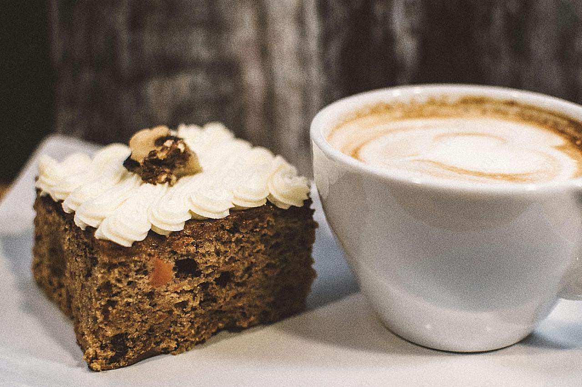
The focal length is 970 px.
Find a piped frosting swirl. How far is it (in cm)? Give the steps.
Position in the image: (166, 201)
Endpoints: (43, 195), (304, 178)
Apparent span = sqrt((304 - 43)^2 + (195 - 178)^2) = 262 px
Actual span ≈ 8.4 cm
Distance = focal length * actual span / apparent span = 970 * 8.4 / 262 = 31.1 cm
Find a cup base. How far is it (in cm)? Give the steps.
Position in the image: (451, 345)
Endpoints: (380, 322), (529, 334)
Apparent span = sqrt((529 - 380)^2 + (334 - 322)^2) = 149 px
Actual span ≈ 4.7 cm
Distance = focal length * actual span / apparent span = 970 * 4.7 / 149 = 30.6 cm
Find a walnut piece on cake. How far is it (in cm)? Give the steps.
Position in the image: (160, 156)
Endpoints: (129, 147), (200, 167)
Apparent span = sqrt((200 - 129)^2 + (167 - 147)^2) = 74 px
Actual span ≈ 2.4 cm
Distance = focal length * actual span / apparent span = 970 * 2.4 / 74 = 31.5 cm
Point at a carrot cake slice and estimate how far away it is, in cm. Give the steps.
Position in the image: (171, 241)
Endpoints: (34, 260), (314, 223)
Apparent span = sqrt((314 - 34)^2 + (260 - 223)^2) = 282 px
Actual span ≈ 9.0 cm
Distance = focal length * actual span / apparent span = 970 * 9.0 / 282 = 31.0 cm
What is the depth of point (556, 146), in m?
0.312
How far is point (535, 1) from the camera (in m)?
0.392
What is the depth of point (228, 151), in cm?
34.5
